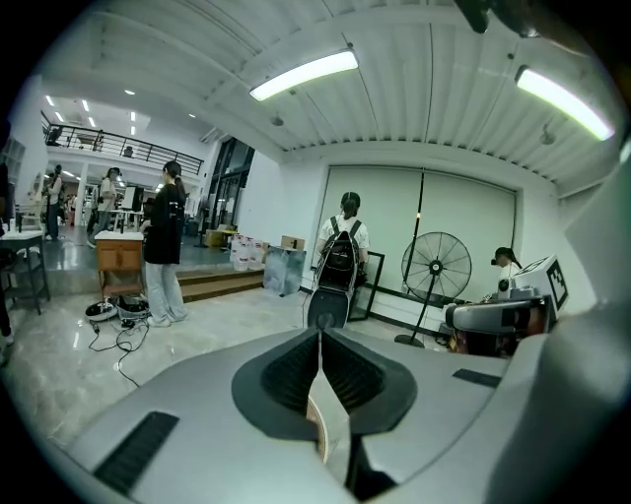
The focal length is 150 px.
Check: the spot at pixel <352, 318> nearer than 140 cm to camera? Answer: No
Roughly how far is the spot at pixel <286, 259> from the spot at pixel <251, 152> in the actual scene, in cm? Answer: Just about 426.8 cm.
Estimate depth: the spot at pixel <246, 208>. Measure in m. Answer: Estimated at 3.692 m.
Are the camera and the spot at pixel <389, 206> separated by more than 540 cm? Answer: No
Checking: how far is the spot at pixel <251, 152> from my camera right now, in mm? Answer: That's 4172 mm.
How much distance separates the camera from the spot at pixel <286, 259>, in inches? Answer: 92.5 in, roughly.
